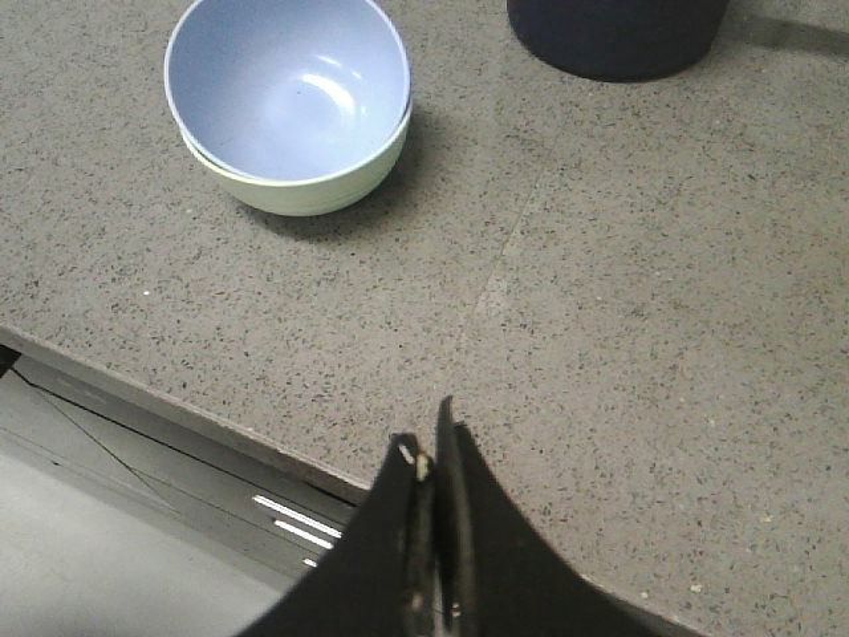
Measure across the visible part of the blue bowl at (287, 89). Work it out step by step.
Real size ~ 13.1 cm
Edge pixels: (166, 90), (409, 90)
Size in pixels = 409 - 166 = 243 px
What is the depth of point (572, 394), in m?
0.332
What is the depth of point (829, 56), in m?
0.475
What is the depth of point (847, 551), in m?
0.287
